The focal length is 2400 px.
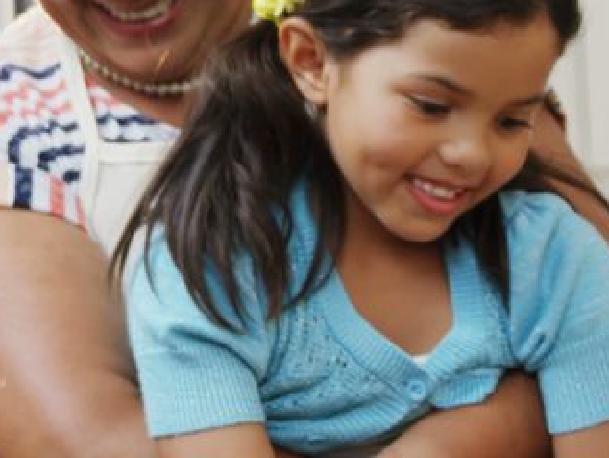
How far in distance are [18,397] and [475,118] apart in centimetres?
34

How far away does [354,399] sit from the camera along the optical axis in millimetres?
1549

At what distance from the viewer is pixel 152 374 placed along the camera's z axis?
5.02ft

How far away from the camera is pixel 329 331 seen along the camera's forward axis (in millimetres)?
1547

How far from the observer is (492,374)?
1.56 m

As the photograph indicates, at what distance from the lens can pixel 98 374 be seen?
1.57m

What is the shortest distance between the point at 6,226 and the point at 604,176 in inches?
111

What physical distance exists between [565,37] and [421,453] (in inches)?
12.3

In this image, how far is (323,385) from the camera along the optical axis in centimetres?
155

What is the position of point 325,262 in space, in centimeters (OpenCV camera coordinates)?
(1, 2, 157)

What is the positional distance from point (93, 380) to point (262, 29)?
0.28 metres

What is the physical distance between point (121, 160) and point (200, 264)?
0.16 m

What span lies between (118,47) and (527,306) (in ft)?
1.15

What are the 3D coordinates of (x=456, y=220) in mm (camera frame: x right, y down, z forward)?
(101, -6, 1606)

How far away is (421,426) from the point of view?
152 cm

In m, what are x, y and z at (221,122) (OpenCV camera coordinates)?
(-0.06, -0.07, 1.61)

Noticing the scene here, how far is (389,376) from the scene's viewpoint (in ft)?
5.05

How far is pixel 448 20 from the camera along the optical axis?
1.55 meters
